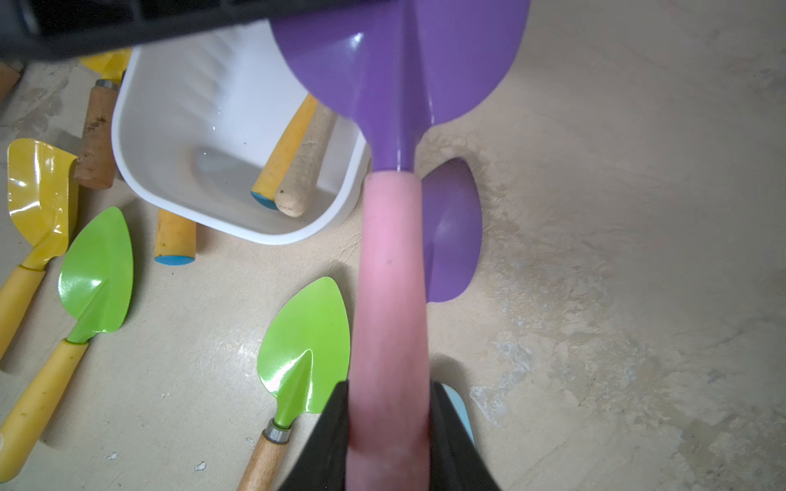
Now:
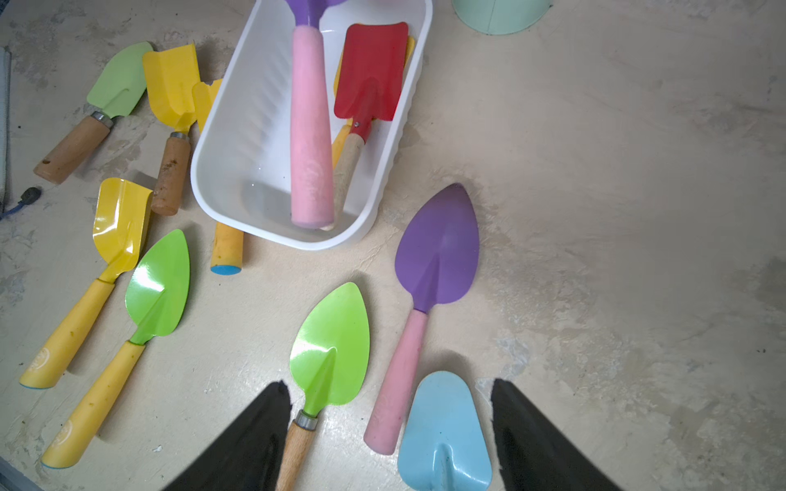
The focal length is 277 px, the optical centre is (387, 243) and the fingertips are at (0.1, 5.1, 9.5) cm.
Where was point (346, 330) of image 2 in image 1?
[323, 331]
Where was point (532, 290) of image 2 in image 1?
[540, 288]
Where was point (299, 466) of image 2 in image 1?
[270, 483]
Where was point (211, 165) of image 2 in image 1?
[141, 130]
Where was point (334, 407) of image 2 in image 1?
[309, 415]
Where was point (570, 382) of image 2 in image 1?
[576, 391]
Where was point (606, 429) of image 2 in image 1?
[611, 442]
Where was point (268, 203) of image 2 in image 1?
[228, 177]
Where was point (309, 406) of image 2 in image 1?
[281, 416]
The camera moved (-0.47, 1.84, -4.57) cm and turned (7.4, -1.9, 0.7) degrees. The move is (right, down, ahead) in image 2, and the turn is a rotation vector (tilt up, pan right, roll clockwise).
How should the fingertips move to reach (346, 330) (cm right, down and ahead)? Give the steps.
In image 1: (323, 331)
Lens distortion: small
Corrected for the turn = (323, 331) rotated by (-7.4, 1.9, -0.7) degrees = (331, 372)
Disparity in y = 372 - 330 = 42 px
Pixels from centre = 372 - 243 = 129 px
Depth = (focal length * move down - pixels from centre * move ahead) / disparity = (277 * 1.84 - 129 * (-4.57)) / 42 = (509.68 - (-589.53)) / 42 = 1099.21 / 42 = 26.2 cm
Right of the camera: about -3.9 cm
Down from the camera: about 7.7 cm
Offset = (right, down, depth) - fingertips = (-3.9, 7.7, 26.2) - (0.1, 5.1, 9.5) = (-4.0, 2.6, 16.7) cm
Between the fingers? no
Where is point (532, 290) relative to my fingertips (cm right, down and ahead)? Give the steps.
In image 1: (540, 288)
Lens distortion: small
Corrected for the turn = (540, 288) rotated by (-7.4, 1.9, -0.7) degrees = (558, 325)
Disparity in y = 325 - 290 = 35 px
Pixels from centre = 325 - 243 = 82 px
Depth = (focal length * move down - pixels from centre * move ahead) / disparity = (277 * 1.84 - 82 * (-4.57)) / 35 = (509.68 - (-374.74)) / 35 = 884.42 / 35 = 25.3 cm
Right of the camera: about 13.2 cm
Down from the camera: about 4.1 cm
Offset = (right, down, depth) - fingertips = (13.2, 4.1, 25.3) - (0.1, 5.1, 9.5) = (13.1, -1.0, 15.8) cm
Between the fingers? no
